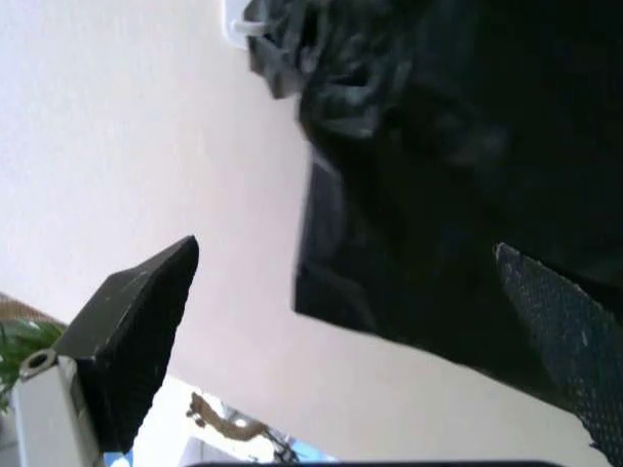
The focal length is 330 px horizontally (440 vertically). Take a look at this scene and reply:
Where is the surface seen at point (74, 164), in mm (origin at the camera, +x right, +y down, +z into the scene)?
(-304, -66, 417)

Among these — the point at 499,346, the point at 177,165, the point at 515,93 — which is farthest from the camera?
the point at 177,165

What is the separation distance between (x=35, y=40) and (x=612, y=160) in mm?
516

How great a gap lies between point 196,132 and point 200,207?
0.249ft

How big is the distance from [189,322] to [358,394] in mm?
272

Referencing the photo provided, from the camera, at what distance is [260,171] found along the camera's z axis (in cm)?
34.4

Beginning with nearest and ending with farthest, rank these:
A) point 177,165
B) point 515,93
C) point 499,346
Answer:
point 515,93
point 499,346
point 177,165

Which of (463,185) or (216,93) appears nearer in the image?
(463,185)

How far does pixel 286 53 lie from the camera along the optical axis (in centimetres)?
24.4

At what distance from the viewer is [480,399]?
420mm

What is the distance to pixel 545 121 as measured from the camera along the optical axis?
0.220m

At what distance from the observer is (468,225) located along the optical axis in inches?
10.36

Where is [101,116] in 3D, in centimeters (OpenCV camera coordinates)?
(-23.7, -9.9, 36.7)

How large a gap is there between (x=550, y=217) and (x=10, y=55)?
0.540m

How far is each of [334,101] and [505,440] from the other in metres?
0.432

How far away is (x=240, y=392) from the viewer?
0.582 m

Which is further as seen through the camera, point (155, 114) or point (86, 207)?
point (86, 207)

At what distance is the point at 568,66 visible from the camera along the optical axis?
0.204m

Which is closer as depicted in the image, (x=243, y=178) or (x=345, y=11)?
(x=345, y=11)

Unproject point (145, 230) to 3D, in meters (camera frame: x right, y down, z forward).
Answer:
(-0.223, -0.003, 0.439)

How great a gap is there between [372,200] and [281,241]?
0.483 ft

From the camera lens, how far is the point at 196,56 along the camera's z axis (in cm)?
30.3

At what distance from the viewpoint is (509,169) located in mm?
238
